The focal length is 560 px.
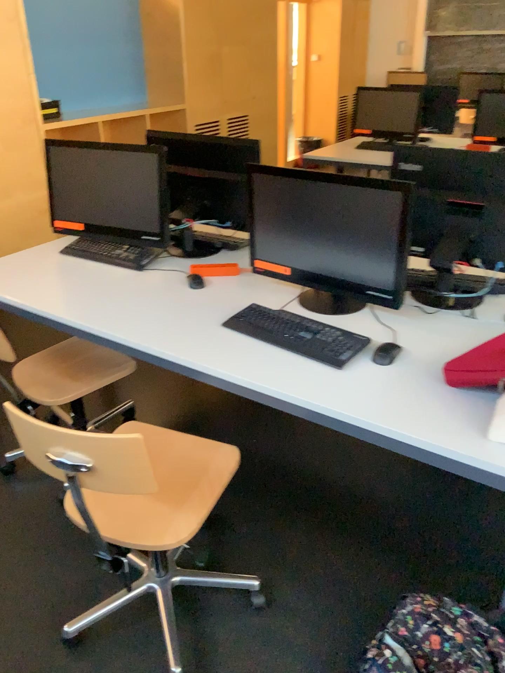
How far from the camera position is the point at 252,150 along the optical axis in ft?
7.64

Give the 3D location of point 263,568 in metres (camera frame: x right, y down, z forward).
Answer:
(0.04, 0.78, 1.83)

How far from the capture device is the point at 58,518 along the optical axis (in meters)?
2.05

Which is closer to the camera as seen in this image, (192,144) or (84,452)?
(84,452)

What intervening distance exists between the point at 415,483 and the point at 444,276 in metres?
0.81

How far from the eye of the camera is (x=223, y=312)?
191 cm

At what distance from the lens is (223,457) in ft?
5.14

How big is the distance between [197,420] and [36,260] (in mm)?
997

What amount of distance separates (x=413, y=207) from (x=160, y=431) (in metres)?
1.16

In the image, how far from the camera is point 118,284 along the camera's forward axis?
7.07ft

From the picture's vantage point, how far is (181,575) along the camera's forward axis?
1.65 metres

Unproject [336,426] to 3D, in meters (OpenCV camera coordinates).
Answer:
(0.21, 0.24, 1.39)

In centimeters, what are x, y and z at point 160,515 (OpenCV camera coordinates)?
(-23, 48, 144)

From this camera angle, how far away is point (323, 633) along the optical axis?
5.33 ft

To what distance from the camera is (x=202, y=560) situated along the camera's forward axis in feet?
6.07

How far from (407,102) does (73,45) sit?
2.68 meters

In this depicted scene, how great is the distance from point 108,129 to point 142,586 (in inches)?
138

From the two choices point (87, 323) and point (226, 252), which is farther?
point (226, 252)

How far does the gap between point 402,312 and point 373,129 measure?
3.29 m

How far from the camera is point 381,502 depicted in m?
2.08

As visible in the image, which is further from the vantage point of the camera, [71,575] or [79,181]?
[79,181]

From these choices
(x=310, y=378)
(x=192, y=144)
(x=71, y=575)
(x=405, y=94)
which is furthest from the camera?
(x=405, y=94)

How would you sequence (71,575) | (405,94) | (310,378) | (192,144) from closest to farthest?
(310,378)
(71,575)
(192,144)
(405,94)
